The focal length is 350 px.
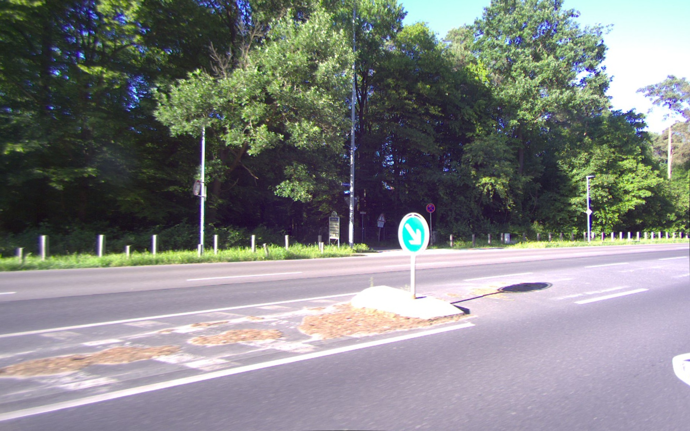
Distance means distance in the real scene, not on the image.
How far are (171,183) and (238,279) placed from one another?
1281 centimetres

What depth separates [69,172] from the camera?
13.6 m

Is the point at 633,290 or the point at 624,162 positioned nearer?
the point at 633,290

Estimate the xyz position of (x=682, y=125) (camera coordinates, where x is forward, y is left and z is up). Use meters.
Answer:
(41.22, -38.97, 10.41)

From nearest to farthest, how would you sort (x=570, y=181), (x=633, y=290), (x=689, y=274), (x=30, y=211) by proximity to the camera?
1. (x=633, y=290)
2. (x=689, y=274)
3. (x=30, y=211)
4. (x=570, y=181)

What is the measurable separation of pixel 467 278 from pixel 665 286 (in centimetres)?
442

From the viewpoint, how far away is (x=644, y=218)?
36727 mm

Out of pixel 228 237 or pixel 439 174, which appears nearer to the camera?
pixel 228 237

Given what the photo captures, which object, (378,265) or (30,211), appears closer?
(378,265)

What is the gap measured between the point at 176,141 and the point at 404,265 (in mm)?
16657

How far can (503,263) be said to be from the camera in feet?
40.3

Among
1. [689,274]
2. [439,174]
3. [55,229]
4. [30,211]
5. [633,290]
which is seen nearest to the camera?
[633,290]

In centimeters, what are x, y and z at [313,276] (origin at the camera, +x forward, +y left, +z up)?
(875, 85, -139)

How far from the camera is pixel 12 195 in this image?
14.6 m

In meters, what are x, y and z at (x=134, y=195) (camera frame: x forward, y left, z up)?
(16.46, 9.92, 1.03)

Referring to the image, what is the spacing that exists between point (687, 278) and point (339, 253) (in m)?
10.7

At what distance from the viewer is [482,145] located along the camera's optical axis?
2652 cm

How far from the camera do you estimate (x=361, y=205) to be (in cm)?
3172

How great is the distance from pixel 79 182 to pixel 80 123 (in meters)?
4.22

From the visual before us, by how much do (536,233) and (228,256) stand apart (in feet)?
77.8

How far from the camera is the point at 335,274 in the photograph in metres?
9.16

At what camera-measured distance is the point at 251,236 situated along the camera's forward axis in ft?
62.3

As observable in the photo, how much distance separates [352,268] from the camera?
10300mm
